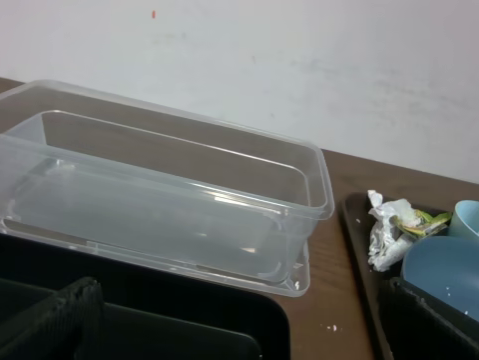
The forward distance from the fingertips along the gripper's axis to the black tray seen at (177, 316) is 4.5 in.
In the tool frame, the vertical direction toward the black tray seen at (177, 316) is down.
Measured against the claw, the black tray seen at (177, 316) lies left.
